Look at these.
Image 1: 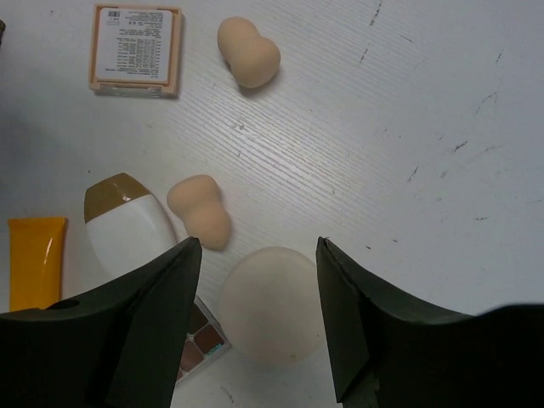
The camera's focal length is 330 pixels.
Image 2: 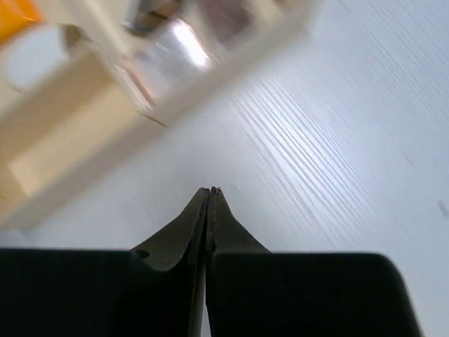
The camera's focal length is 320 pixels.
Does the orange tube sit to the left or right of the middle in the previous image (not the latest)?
left
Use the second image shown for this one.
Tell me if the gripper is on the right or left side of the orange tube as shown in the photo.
right
